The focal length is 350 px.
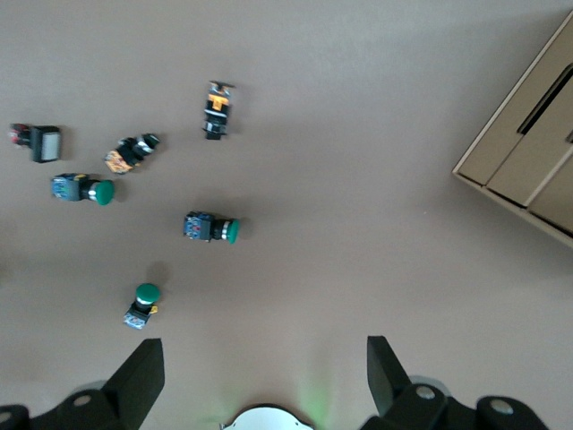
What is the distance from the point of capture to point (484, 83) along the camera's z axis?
1.521 feet

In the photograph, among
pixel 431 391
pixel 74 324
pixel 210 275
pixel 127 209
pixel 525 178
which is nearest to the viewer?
pixel 431 391

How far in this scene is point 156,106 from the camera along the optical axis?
19.09 inches

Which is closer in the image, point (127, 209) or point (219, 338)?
point (127, 209)

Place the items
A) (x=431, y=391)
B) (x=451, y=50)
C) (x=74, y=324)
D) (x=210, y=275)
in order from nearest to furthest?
(x=431, y=391)
(x=451, y=50)
(x=210, y=275)
(x=74, y=324)

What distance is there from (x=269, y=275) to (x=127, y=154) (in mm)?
283

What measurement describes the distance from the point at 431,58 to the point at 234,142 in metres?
0.291

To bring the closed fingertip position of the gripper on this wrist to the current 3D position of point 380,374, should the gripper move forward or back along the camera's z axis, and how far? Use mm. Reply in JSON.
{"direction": "back", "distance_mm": 38}

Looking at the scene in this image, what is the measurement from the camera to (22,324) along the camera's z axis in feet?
2.054

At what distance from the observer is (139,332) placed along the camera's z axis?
24.61 inches

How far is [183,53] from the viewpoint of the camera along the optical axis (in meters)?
0.460

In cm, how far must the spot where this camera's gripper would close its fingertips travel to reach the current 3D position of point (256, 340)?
49.1

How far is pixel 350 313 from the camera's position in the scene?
598 millimetres

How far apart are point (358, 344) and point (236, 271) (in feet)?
0.843

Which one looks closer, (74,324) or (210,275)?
(210,275)

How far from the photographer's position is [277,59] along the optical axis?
1.508 ft

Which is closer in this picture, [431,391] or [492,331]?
[431,391]

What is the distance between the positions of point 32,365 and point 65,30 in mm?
603

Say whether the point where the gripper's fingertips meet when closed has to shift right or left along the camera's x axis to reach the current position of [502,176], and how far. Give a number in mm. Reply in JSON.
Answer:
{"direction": "right", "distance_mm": 260}

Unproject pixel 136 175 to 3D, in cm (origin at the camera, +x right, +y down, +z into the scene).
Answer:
(-23.0, -6.2, 52.1)

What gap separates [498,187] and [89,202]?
0.572 metres

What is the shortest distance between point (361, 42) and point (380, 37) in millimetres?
26

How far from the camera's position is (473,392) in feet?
2.144

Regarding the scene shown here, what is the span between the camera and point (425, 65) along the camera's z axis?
458 millimetres

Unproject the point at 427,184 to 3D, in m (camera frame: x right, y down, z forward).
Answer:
(0.207, -0.048, 0.514)

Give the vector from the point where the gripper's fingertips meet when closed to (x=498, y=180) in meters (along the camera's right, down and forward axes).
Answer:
(0.256, -0.102, 0.239)

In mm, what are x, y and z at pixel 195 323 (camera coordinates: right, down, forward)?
(-165, 191, 614)
